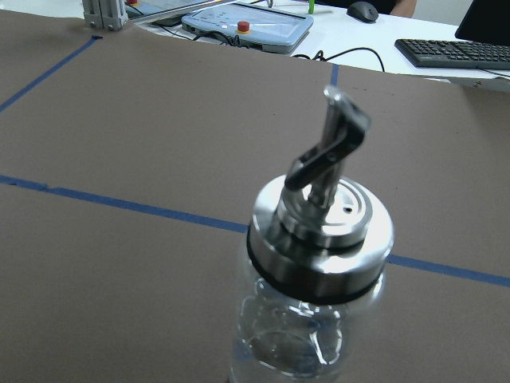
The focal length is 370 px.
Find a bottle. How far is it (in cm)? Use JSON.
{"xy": [317, 243], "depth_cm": 12.1}
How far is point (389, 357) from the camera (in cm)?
26.7
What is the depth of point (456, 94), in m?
0.59
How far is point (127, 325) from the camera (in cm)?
26.5
